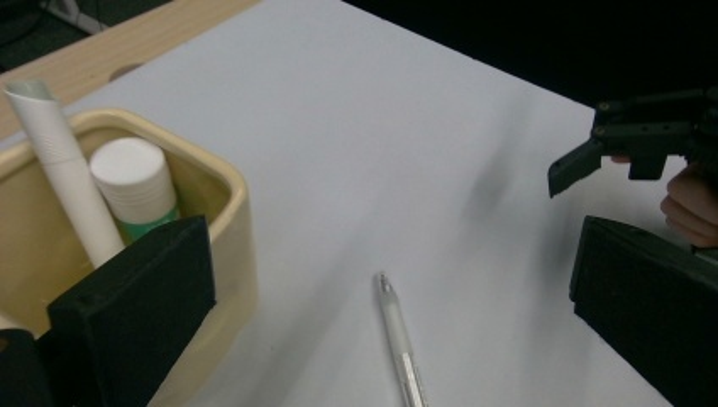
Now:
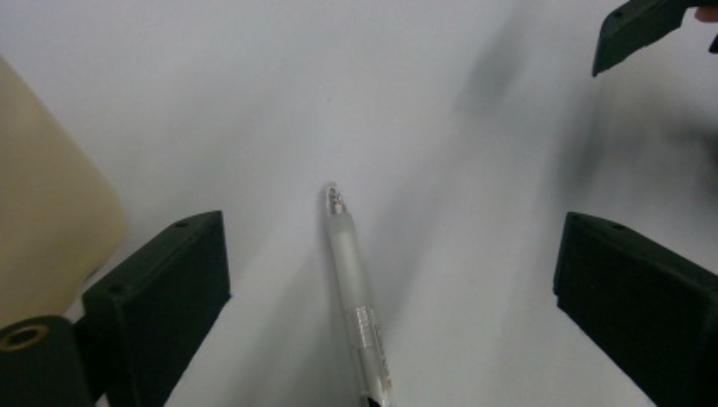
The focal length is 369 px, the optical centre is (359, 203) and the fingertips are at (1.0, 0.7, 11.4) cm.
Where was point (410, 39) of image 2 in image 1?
[428, 167]
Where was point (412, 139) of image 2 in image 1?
[433, 238]
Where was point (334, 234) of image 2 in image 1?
[385, 306]
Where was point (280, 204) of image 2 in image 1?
[347, 285]
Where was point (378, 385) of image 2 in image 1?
out of view
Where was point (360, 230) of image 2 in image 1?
[402, 302]
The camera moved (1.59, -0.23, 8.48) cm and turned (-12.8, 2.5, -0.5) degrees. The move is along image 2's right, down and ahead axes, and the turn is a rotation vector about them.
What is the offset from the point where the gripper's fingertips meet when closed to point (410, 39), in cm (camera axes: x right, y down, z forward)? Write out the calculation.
Same point in image 1: (428, 167)
Lens distortion: small
Without the rotation = (428, 167) rotated by (12.8, -2.5, 0.5) degrees = (415, 82)
Parallax in y = 82 - 39 = 43 px
Pixels from centre = 82 - 203 = -121 px
Depth = (focal length × move down - pixels from centre × move ahead) / parallax = (369 × (-0.23) - (-121) × 8.48) / 43 = (-84.87 - (-1026.08)) / 43 = 941.21 / 43 = 21.9 cm
Right of the camera = (x - centre x) × depth / focal length = (410 - 359) × 21.9 / 369 = 3.0 cm
Down from the camera = (y - centre y) × depth / focal length = (39 - 203) × 21.9 / 369 = -9.7 cm
From the fingertips = (right, down, depth) - fingertips = (3.0, -9.7, 21.9) - (1.0, 0.7, 11.4) = (2.0, -10.4, 10.5) cm
Would closing now pinch that exact spot? no
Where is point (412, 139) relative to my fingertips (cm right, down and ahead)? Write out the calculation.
Same point in image 1: (433, 238)
Lens distortion: small
Without the rotation = (433, 238) rotated by (12.8, -2.5, 0.5) degrees = (417, 156)
Parallax in y = 156 - 139 = 17 px
Pixels from centre = 156 - 203 = -47 px
Depth = (focal length × move down - pixels from centre × move ahead) / parallax = (369 × (-0.23) - (-47) × 8.48) / 17 = (-84.87 - (-398.56)) / 17 = 313.69 / 17 = 18.5 cm
Right of the camera = (x - centre x) × depth / focal length = (412 - 359) × 18.5 / 369 = 2.7 cm
Down from the camera = (y - centre y) × depth / focal length = (139 - 203) × 18.5 / 369 = -3.2 cm
From the fingertips = (right, down, depth) - fingertips = (2.7, -3.2, 18.5) - (1.0, 0.7, 11.4) = (1.7, -3.9, 7.1) cm
Would closing now pinch that exact spot? no
